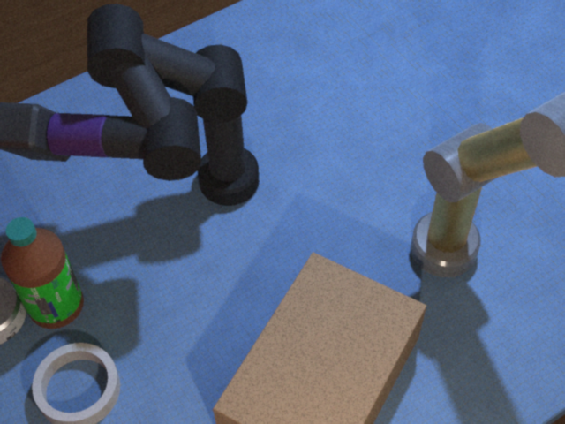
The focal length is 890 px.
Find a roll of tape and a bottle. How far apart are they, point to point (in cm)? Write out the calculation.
Roll of tape: pixel (64, 359), depth ≈ 104.4 cm
Bottle: pixel (41, 275), depth ≈ 98.4 cm
Difference across the image ≈ 10.3 cm
Depth difference = 104.4 − 98.4 = 6.0 cm
Distance = √(difference across the image² + depth difference²) = √(10.3² + 6.0²) = 11.9 cm
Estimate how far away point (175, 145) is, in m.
0.921
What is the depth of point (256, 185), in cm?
117.8
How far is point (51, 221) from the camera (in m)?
1.169
